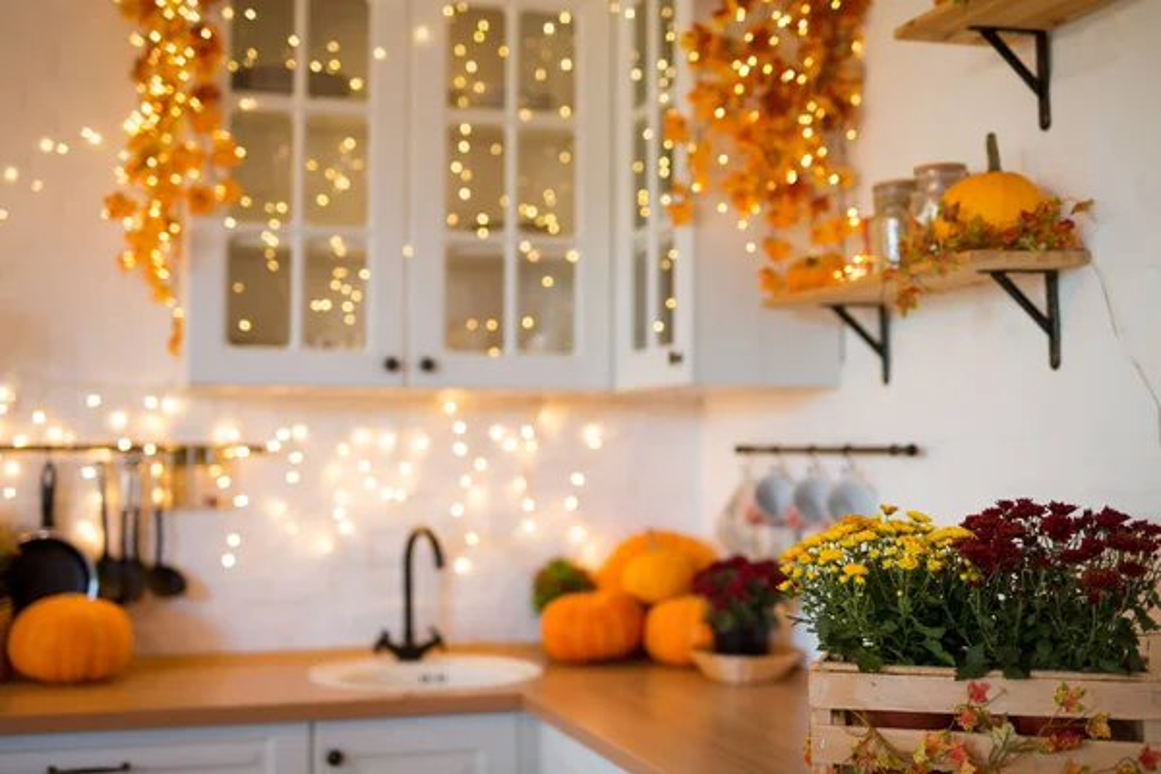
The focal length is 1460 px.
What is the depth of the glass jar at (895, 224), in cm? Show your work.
Edges: (894, 179), (891, 266)
Real span ≈ 14.5 cm
Span in the image = sqrt((894 - 891)^2 + (266 - 179)^2) = 87 px
Distance = focal length * real span / span in the image = 1460 * 14.5 / 87 = 243.3 cm
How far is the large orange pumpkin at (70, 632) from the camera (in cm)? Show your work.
Edges: (7, 638), (133, 638)
Real span ≈ 25.4 cm
Span in the image = 133 - 7 = 126 px
Distance = focal length * real span / span in the image = 1460 * 25.4 / 126 = 294.3 cm
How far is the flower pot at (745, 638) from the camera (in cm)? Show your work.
Edges: (713, 639), (770, 639)
Real span ≈ 11.8 cm
Span in the image = 770 - 713 = 57 px
Distance = focal length * real span / span in the image = 1460 * 11.8 / 57 = 302.2 cm
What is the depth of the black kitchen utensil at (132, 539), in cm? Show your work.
Edges: (134, 457), (133, 602)
Real span ≈ 32.4 cm
Span in the image = sqrt((134 - 133)^2 + (602 - 457)^2) = 145 px
Distance = focal length * real span / span in the image = 1460 * 32.4 / 145 = 326.2 cm
